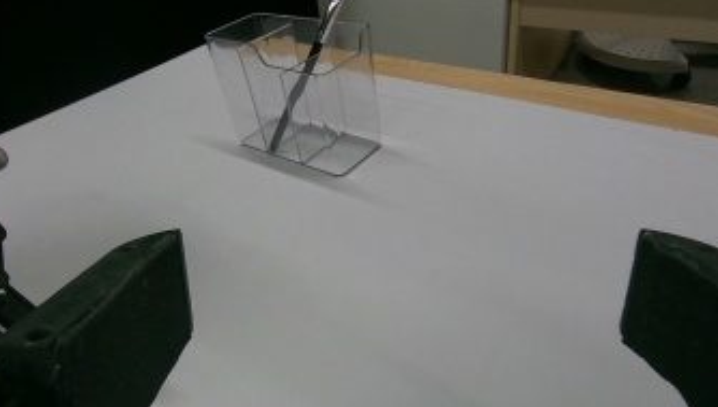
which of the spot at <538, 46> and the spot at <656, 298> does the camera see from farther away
the spot at <538, 46>
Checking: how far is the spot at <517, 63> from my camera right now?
153.2 cm
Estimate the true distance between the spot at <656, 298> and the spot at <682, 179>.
29.2 cm
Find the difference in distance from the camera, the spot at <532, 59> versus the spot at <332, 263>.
133.0 cm
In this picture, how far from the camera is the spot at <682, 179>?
31.7 cm
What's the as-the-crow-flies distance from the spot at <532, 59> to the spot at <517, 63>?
13.3 cm
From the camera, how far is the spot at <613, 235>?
28.4 cm
